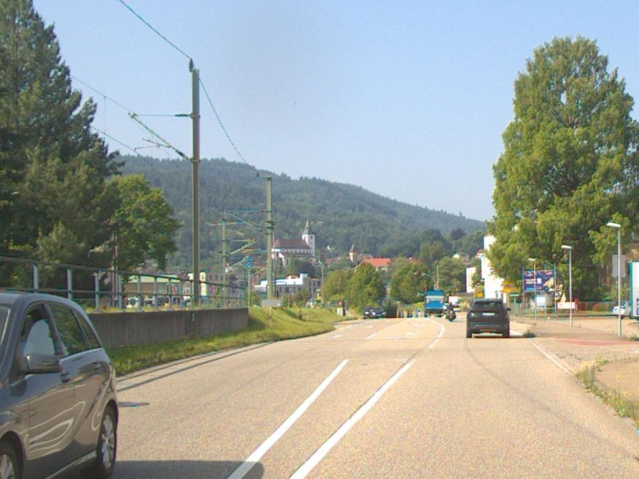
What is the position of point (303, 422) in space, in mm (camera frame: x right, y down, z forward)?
(-216, 2309, 16056)

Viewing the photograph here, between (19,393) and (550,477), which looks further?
(550,477)

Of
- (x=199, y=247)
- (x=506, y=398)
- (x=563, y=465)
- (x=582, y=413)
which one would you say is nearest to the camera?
(x=563, y=465)

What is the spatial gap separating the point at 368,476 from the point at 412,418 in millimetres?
5831

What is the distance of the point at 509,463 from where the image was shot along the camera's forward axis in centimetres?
1185

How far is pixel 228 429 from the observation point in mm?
15316

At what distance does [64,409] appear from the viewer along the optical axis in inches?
361

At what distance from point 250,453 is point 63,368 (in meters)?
3.63

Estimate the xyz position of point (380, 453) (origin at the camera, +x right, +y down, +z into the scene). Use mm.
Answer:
(639, 2155, 12753)

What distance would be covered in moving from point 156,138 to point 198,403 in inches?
1198

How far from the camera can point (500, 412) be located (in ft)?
57.5

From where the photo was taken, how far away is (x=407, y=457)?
1236cm

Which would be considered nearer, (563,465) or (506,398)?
(563,465)

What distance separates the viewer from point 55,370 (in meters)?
9.32

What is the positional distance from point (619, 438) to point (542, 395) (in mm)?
6527

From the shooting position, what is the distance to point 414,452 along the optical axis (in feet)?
41.6

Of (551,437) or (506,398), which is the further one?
(506,398)

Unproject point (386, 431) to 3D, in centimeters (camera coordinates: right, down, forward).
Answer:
(83, 228, 1497)

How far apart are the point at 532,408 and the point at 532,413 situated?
1.95 ft

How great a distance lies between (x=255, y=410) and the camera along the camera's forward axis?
1793 centimetres

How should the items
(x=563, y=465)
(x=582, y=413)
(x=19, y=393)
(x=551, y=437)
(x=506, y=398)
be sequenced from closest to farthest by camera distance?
(x=19, y=393) < (x=563, y=465) < (x=551, y=437) < (x=582, y=413) < (x=506, y=398)

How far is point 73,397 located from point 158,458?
3.14m

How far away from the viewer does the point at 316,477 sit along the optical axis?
35.7ft
